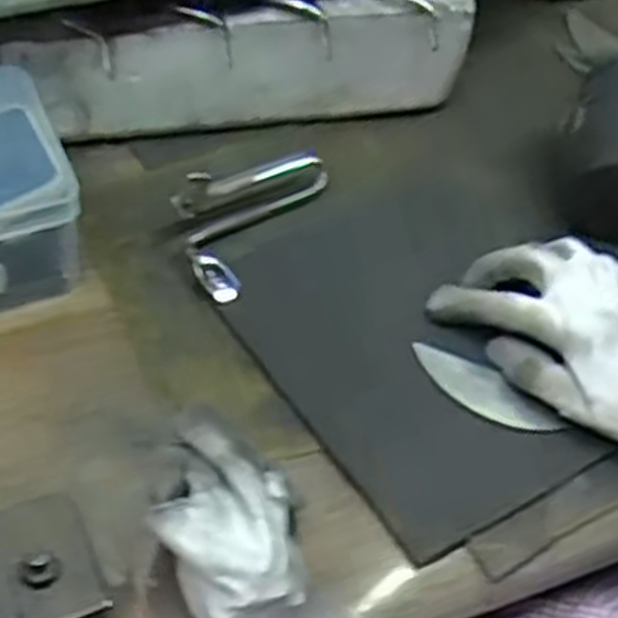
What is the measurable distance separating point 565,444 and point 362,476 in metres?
0.107

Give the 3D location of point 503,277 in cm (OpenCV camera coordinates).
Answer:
(10.6, -1.8, 58.2)

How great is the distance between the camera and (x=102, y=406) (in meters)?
0.532

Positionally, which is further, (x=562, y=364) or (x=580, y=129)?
(x=580, y=129)

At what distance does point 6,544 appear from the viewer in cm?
44.6

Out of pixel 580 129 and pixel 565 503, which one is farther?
pixel 580 129

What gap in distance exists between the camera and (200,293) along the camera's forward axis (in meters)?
0.604

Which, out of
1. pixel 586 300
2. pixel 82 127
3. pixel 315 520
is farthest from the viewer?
pixel 82 127

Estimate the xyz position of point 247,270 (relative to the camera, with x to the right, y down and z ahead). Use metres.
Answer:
(-0.037, -0.023, 0.607)

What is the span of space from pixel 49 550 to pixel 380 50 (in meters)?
0.399

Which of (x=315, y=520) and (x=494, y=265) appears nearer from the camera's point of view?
(x=315, y=520)

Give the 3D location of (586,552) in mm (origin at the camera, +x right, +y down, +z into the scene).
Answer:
(135, 118, 528)

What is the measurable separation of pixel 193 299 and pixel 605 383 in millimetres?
229

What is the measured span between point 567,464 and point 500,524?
0.052 meters

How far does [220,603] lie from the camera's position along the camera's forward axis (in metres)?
0.427

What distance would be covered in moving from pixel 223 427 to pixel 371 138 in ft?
1.115

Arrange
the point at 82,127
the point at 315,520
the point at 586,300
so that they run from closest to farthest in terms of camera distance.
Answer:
the point at 315,520
the point at 586,300
the point at 82,127

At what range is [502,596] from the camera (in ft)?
1.678

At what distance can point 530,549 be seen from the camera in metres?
0.521

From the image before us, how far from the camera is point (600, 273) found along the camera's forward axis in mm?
574

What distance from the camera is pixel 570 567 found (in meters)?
0.525

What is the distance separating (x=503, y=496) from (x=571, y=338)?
0.088 metres

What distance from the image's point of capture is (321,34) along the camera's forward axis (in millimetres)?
662
